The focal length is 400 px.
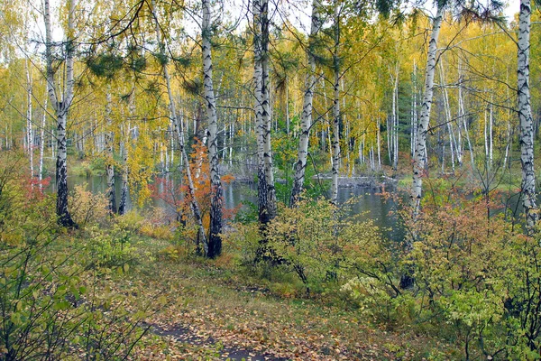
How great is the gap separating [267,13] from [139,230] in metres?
10.5

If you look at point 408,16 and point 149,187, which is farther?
point 149,187

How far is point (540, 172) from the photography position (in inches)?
632

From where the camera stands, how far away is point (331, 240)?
745cm

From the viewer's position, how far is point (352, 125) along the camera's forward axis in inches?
448

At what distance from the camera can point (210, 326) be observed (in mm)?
5594

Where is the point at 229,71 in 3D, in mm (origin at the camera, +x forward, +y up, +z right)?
(9500, 2613, -987)

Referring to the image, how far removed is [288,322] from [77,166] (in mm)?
38201

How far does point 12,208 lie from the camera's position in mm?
6715

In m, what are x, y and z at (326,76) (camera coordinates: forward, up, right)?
(8.09, 2.13, 1.15)

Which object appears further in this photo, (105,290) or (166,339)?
(166,339)

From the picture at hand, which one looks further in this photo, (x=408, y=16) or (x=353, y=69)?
(x=353, y=69)

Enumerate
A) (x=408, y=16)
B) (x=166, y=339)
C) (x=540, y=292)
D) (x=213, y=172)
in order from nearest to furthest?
(x=540, y=292) → (x=166, y=339) → (x=408, y=16) → (x=213, y=172)

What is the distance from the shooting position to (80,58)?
377 centimetres

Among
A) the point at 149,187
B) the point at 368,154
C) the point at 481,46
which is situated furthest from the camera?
the point at 368,154

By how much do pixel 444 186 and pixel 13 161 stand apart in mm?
11158

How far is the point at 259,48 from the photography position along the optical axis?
5.82 meters

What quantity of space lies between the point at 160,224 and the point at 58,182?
5.16 metres

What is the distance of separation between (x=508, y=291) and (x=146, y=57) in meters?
4.87

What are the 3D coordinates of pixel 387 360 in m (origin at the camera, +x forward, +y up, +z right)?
(4.83, -2.20, 1.43)

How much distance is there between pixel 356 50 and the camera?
925cm

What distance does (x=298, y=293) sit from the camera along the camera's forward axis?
308 inches

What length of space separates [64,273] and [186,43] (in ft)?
26.3
